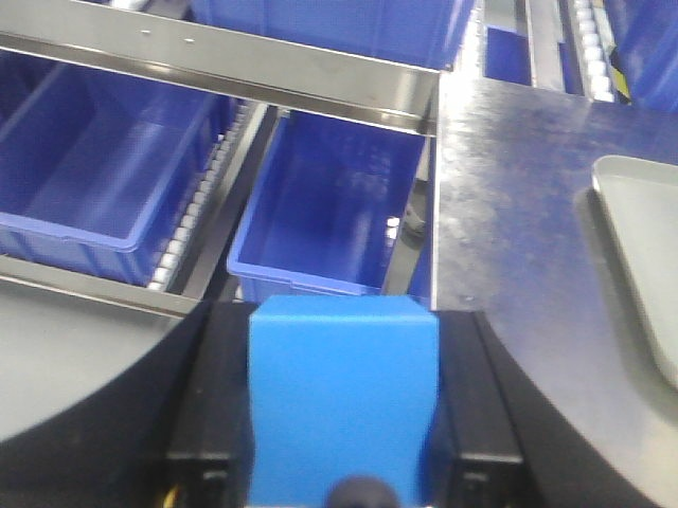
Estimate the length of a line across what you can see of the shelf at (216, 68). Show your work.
True span ≈ 8.4 cm
Endpoints: (212, 92), (224, 29)
Span in the image = √((224 − 212)² + (92 − 29)²) = 64 px
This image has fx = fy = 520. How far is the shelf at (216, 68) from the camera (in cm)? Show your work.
Depth = focal length × true span ÷ span in the image = 520 × 8.4 ÷ 64 = 68.2 cm
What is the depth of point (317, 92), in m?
0.662
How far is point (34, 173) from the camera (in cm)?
110.8
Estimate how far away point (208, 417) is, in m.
0.081
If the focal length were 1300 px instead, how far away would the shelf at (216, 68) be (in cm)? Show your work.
Depth = focal length × true span ÷ span in the image = 1300 × 8.4 ÷ 64 = 170.6 cm
